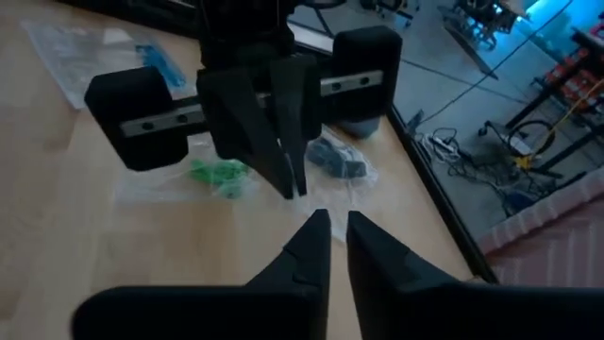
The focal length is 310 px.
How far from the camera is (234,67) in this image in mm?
175

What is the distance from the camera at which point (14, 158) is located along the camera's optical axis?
0.279 m

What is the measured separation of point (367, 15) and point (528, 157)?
236.3cm

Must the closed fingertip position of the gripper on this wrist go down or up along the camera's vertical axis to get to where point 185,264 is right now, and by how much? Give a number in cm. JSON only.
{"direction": "down", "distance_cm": 6.9}

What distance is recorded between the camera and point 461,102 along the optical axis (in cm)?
302.4

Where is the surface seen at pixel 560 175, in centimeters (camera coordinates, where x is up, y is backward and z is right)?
(-3.6, -256.3, 215.3)

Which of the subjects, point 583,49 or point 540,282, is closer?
point 540,282

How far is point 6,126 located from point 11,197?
0.279 feet

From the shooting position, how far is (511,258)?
951 millimetres

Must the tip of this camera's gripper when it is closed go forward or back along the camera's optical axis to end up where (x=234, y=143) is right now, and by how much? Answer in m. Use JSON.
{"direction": "forward", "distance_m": 0.074}

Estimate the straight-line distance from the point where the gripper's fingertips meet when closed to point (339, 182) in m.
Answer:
0.341

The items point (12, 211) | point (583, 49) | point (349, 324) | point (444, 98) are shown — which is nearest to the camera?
point (12, 211)

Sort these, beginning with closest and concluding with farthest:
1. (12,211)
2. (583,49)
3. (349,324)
(12,211) → (349,324) → (583,49)

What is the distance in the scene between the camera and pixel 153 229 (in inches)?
11.55

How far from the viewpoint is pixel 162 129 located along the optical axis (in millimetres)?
192

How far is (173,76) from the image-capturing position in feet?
1.403

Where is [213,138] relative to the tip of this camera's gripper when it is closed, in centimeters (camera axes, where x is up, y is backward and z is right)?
(3.8, -7.8, -6.6)

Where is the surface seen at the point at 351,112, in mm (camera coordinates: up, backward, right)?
(43, -229, 35)

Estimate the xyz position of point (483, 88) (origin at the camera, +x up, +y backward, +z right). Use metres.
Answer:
(0.994, -3.668, 2.152)

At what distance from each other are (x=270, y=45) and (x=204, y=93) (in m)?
0.054

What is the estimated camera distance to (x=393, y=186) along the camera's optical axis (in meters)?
0.502

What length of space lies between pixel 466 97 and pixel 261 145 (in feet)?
11.720

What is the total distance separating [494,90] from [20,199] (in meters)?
4.540

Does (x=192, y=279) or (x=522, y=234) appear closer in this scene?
(x=192, y=279)

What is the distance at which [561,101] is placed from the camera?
109.45 inches

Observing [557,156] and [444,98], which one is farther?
[444,98]

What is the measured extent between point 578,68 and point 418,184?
2.622m
